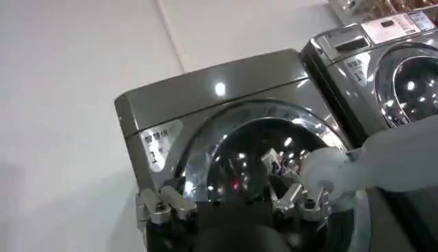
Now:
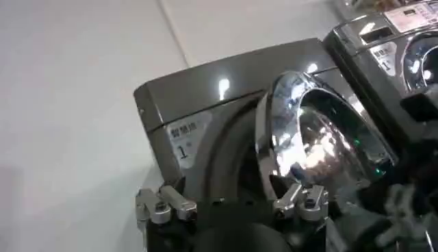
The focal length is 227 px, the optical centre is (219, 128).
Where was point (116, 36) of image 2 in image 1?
[114, 40]
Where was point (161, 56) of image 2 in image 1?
[157, 59]
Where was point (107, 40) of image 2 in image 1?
[106, 44]
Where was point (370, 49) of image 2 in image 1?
[344, 60]
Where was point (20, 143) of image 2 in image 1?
[21, 141]
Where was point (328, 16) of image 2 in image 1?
[325, 20]
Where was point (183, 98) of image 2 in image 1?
[158, 108]
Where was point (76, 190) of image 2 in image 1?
[72, 186]
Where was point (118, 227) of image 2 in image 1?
[110, 221]
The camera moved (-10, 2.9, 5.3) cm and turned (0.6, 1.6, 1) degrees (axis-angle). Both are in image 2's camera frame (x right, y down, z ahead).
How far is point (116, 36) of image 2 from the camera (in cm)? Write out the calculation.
Same point in image 1: (114, 40)
Lens distortion: small
Corrected for the turn = (114, 40) rotated by (-0.6, -1.6, -1) degrees = (105, 43)
Parallax in x = 105 - 116 = -11 px
Pixels from centre = 105 - 219 = -114 px
Depth = (focal length * move right - pixels from centre * move ahead) / parallax = (227 * (-10) - (-114) * 5.3) / (-11) = (-2270 - (-604.2)) / (-11) = -1665.8 / (-11) = 151.4 cm
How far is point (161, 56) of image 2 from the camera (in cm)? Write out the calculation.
Same point in image 1: (157, 59)
Lens distortion: small
Corrected for the turn = (157, 59) rotated by (-0.6, -1.6, -1) degrees = (149, 62)
Parallax in x = 149 - 161 = -12 px
Pixels from centre = 149 - 219 = -70 px
Depth = (focal length * move right - pixels from centre * move ahead) / parallax = (227 * (-10) - (-70) * 5.3) / (-12) = (-2270 - (-371)) / (-12) = -1899 / (-12) = 158.2 cm
